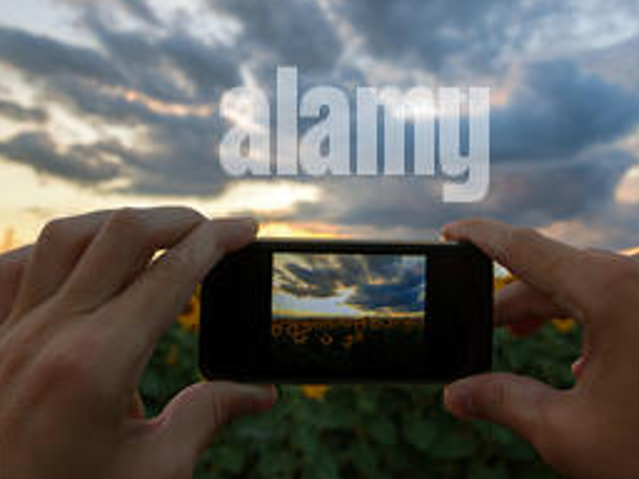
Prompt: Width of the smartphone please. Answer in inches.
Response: about 2.4 inches

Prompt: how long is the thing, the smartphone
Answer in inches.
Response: about 4.8 inches

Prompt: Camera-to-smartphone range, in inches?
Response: about 11.5 inches

